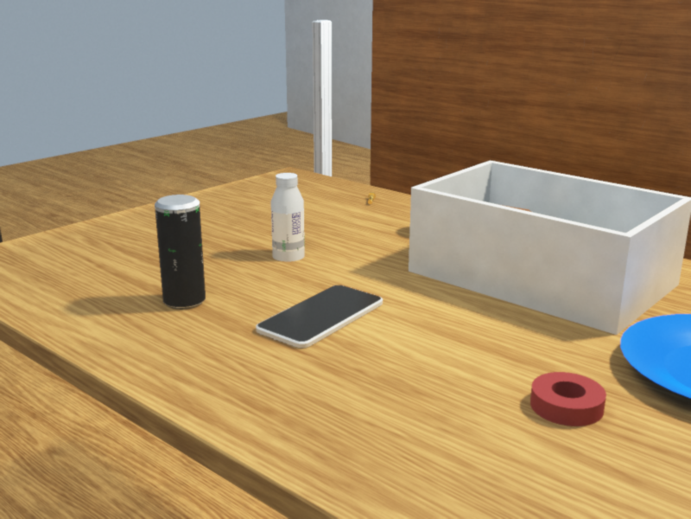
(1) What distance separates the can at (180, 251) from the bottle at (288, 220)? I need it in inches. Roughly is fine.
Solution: 8 in
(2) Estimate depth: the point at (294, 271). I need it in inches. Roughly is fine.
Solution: 43 in
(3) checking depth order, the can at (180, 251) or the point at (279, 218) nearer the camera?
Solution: The can at (180, 251)
